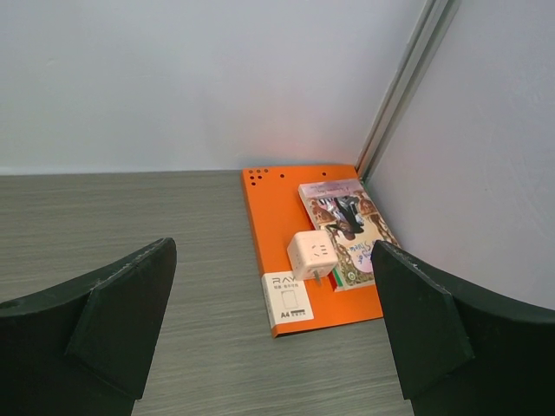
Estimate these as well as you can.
Q: If your eyes travel down the frame, which of the white printed label at pixel (288, 302) or the orange folder at pixel (278, 216) is the final one they meet?
A: the white printed label
Q: When handing tools across in bottom-to-top image order, which of the orange folder at pixel (278, 216) or the white printed label at pixel (288, 302) passes over first?
A: the white printed label
